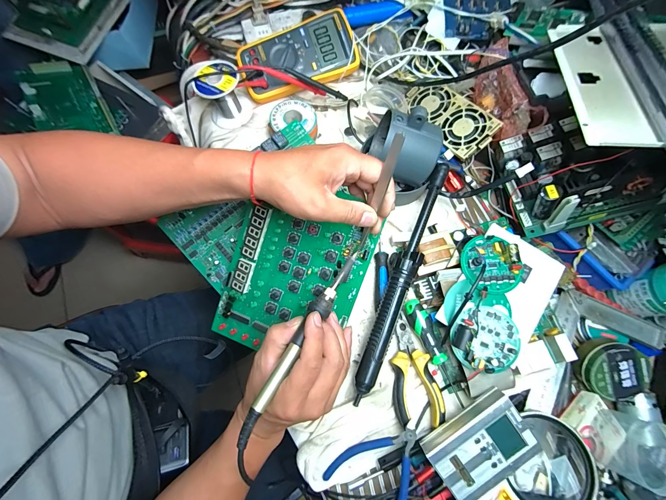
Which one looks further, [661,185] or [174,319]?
[174,319]

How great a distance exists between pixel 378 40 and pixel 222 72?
0.279m

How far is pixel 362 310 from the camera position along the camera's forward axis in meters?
0.380

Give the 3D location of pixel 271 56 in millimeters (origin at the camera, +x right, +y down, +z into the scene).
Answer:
(-93, -292, 439)

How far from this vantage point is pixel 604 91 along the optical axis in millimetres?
282

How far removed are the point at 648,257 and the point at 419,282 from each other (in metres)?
0.280

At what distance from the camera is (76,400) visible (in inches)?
11.37

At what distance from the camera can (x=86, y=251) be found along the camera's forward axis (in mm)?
1024

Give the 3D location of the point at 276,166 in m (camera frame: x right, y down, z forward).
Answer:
(-0.050, -0.074, 0.257)

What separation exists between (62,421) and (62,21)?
0.783m

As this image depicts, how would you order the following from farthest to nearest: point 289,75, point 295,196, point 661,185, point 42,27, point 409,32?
1. point 42,27
2. point 409,32
3. point 289,75
4. point 661,185
5. point 295,196

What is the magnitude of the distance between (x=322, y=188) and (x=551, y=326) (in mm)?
326

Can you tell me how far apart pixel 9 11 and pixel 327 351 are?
97.3 centimetres

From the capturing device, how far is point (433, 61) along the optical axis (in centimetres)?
43.2

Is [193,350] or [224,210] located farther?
[193,350]

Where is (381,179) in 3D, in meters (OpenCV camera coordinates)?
(0.045, -0.066, 0.271)

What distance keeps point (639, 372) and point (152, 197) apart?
21.83 inches

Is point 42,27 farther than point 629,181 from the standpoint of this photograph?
Yes

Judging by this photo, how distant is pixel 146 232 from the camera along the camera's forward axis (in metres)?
1.042

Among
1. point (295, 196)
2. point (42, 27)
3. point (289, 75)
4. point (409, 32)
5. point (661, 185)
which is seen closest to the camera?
point (295, 196)

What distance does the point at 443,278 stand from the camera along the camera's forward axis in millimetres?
353

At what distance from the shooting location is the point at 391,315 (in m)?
0.336

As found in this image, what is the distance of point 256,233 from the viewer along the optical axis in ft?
1.125
